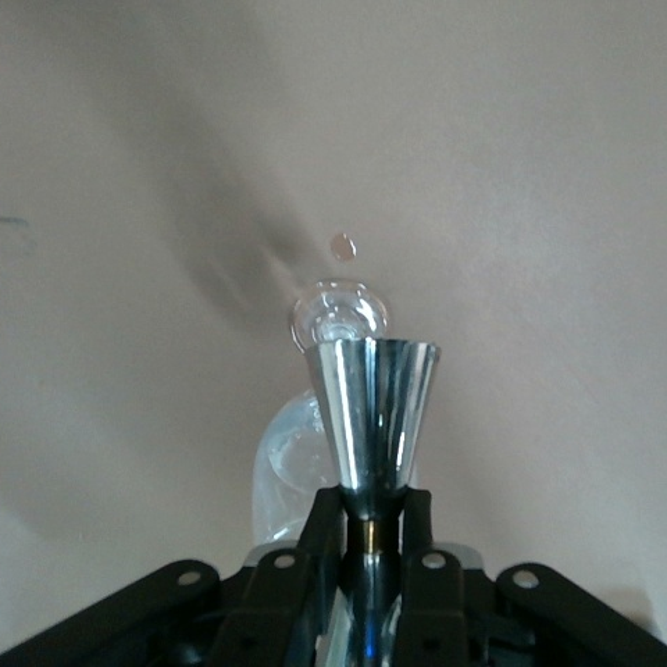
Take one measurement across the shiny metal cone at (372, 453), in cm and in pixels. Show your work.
Actual size ≈ 4.8 cm
Edges: (372, 339), (372, 519)
Size in the image = 519 - 339 = 180 px
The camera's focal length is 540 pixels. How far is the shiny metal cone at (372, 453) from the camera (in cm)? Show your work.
Distance from the camera = focal length · actual size / size in the image = 540 · 4.8 / 180 = 14.4 cm
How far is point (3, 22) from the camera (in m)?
0.271
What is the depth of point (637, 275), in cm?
38.0
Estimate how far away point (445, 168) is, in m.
0.330
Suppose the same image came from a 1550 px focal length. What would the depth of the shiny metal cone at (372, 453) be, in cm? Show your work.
Distance from the camera = focal length · actual size / size in the image = 1550 · 4.8 / 180 = 41.3 cm
